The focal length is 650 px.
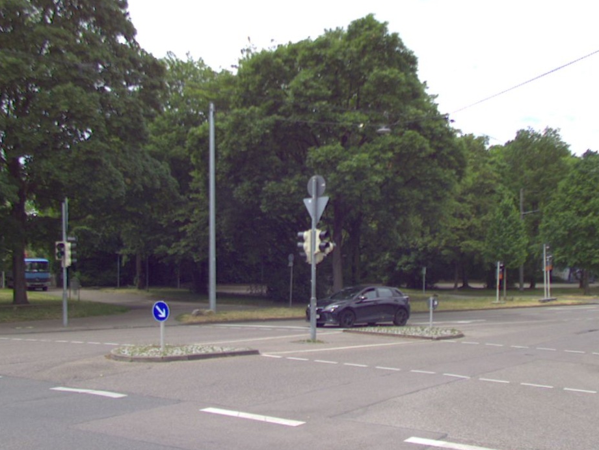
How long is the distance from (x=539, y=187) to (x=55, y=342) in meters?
54.4

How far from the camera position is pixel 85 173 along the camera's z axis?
82.2ft

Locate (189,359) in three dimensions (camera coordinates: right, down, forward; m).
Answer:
(-2.23, 2.64, 12.89)

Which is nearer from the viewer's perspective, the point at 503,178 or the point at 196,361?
the point at 196,361

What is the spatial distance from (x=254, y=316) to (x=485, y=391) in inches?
730

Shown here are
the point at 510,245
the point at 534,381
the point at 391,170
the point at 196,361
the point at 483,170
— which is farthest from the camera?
the point at 483,170

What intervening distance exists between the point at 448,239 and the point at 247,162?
2638 cm

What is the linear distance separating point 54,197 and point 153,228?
13.3 m

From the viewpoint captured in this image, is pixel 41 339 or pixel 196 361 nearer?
pixel 196 361

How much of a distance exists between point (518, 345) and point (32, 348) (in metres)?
13.0

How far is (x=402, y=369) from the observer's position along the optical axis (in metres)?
12.2

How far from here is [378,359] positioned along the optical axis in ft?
45.5

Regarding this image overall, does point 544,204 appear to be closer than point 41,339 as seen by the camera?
No

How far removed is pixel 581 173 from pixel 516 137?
9861mm

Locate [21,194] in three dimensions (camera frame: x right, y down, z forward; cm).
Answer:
(-1258, -135, 2904)

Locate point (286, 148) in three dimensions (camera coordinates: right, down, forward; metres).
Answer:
(-0.75, -4.12, 36.78)

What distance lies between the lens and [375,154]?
28273mm

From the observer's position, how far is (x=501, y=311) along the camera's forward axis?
34.9 m

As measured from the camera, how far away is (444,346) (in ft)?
56.8

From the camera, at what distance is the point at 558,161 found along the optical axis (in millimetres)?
61889

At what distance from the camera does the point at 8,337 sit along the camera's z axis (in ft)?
64.2

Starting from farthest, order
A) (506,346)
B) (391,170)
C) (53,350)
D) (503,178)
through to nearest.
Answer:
(503,178)
(391,170)
(506,346)
(53,350)

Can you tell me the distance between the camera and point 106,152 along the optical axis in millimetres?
27052
